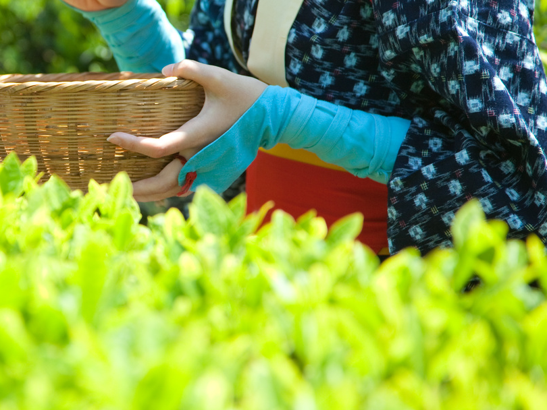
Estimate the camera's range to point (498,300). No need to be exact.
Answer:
827 millimeters.
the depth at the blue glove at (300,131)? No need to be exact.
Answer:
1168 millimeters.
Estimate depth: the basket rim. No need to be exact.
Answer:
1110 millimeters.
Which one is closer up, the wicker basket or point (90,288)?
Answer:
Point (90,288).
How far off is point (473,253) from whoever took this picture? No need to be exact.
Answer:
856 millimeters.
